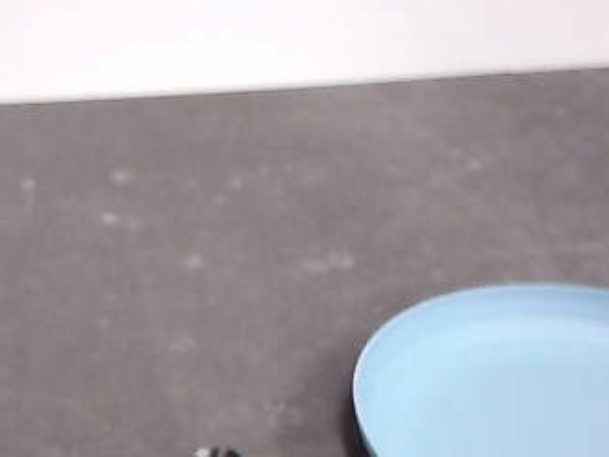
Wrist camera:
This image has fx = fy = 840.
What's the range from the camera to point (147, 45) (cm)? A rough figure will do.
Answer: about 73 cm
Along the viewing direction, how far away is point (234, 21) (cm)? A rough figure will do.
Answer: about 74 cm
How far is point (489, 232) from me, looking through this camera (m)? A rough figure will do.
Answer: about 0.53 m
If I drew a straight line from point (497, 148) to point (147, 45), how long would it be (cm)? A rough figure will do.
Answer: about 30 cm
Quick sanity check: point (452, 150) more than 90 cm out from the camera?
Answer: no
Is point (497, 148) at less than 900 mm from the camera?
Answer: yes
